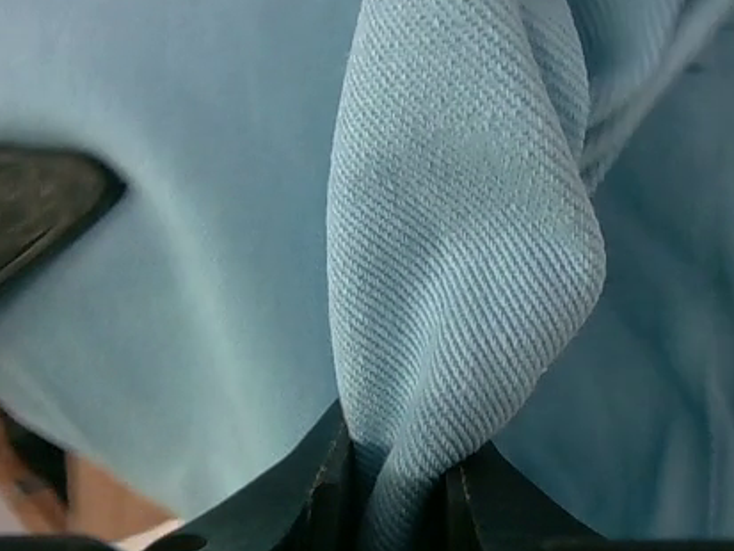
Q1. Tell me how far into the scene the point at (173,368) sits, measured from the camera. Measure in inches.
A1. 7.3

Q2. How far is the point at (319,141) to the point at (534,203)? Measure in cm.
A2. 6.9

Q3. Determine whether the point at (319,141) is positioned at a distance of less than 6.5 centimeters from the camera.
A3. No

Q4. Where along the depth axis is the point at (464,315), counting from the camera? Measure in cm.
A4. 10.1

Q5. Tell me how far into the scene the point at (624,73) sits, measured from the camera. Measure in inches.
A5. 4.8

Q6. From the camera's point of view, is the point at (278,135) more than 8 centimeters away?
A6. Yes

